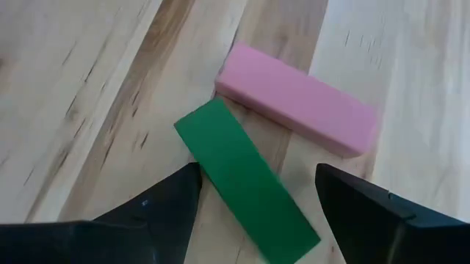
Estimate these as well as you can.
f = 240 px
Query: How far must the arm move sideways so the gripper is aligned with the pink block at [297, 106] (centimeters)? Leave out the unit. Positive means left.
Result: -1.2
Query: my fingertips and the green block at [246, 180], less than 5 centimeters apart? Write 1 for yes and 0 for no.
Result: 1
